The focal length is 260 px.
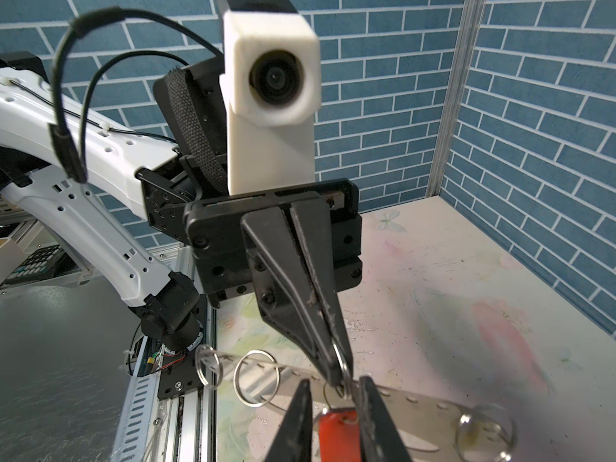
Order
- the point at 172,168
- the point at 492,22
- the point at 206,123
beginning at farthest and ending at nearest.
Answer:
the point at 492,22
the point at 172,168
the point at 206,123

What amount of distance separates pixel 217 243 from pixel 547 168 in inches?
26.97

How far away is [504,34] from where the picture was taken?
0.556 meters

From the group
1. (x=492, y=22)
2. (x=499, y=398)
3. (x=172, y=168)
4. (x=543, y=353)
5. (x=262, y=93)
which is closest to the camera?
(x=262, y=93)

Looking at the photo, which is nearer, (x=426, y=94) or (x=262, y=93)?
(x=262, y=93)

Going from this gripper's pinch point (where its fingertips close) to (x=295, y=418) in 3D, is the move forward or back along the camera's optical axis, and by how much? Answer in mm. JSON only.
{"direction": "back", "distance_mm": 20}

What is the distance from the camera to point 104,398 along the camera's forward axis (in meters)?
0.457

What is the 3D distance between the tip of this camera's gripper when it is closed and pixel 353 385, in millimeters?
9

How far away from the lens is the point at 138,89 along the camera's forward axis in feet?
1.829

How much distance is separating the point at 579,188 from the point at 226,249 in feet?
2.171

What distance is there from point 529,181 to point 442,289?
0.311 m

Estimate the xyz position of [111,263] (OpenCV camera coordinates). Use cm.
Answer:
(-26.0, 4.2, 37.3)

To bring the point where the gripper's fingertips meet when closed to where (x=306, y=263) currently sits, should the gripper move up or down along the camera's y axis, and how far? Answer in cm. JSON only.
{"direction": "up", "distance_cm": 4.0}

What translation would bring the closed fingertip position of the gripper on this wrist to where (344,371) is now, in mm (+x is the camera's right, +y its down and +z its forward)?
(6, -4, 5)

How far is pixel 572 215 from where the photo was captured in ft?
1.580

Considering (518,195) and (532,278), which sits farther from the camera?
(518,195)

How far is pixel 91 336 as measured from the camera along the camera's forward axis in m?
0.552

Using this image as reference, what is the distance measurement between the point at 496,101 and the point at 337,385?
0.758m

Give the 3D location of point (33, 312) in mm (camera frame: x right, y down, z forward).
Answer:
(-590, 166, 618)

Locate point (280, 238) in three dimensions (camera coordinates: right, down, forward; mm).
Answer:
(-12, 4, 120)

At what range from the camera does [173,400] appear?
0.441m

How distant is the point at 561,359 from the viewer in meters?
0.410

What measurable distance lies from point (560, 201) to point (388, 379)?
0.497 m

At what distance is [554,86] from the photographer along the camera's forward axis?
47.8 cm

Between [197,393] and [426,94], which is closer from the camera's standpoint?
[197,393]

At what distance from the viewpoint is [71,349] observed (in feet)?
1.760

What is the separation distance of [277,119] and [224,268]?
0.251 ft
